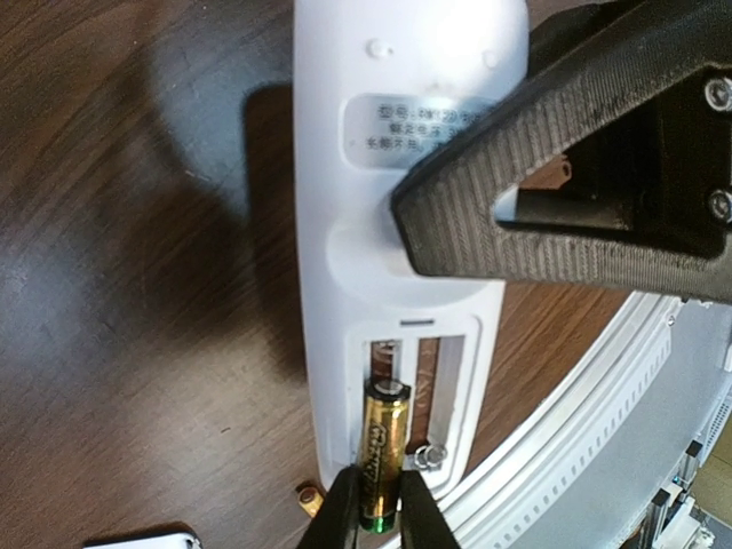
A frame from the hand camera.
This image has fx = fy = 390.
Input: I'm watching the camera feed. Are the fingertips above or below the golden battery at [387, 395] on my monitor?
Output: below
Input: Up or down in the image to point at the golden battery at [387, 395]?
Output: up
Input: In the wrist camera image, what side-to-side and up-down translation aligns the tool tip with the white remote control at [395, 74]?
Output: 2 mm right / 94 mm up
